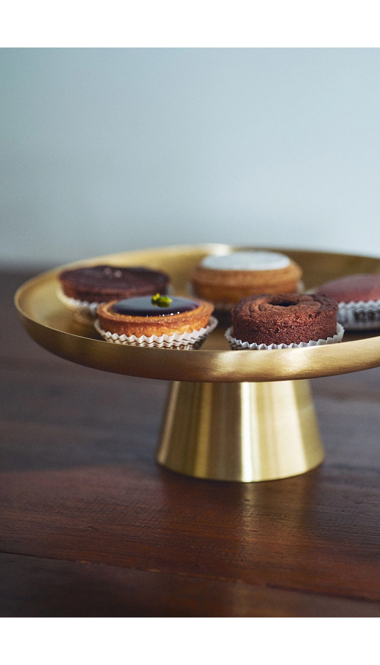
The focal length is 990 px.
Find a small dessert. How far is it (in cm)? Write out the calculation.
Pixel: (156, 321)
Opposite edges: (96, 321), (216, 322)
Size in the image = √((216 - 96)² + (322 - 321)²) = 120 px
Real size ≈ 6.6 cm
Distance = focal length · real size / size in the image = 990 · 6.6 / 120 = 54.5 cm
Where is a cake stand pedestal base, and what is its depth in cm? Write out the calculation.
Pixel: (240, 430)
Opposite edges: (161, 431), (317, 430)
Size in the image = √((317 - 161)² + (431 - 430)²) = 156 px
Real size ≈ 9.1 cm
Distance = focal length · real size / size in the image = 990 · 9.1 / 156 = 57.8 cm
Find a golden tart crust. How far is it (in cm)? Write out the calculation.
Pixel: (154, 322)
Opposite edges: (100, 323), (209, 319)
Size in the image = √((209 - 100)² + (323 - 319)²) = 109 px
Real size ≈ 6.0 cm
Distance = focal length · real size / size in the image = 990 · 6.0 / 109 = 54.5 cm
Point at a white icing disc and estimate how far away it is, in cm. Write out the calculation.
Pixel: (247, 261)
Opposite edges: (201, 262), (289, 260)
Size in the image = √((289 - 201)² + (262 - 260)²) = 88 px
Real size ≈ 5.8 cm
Distance = focal length · real size / size in the image = 990 · 5.8 / 88 = 65.2 cm
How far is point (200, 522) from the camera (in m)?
0.540
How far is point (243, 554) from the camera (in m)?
0.510
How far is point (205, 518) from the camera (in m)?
0.543
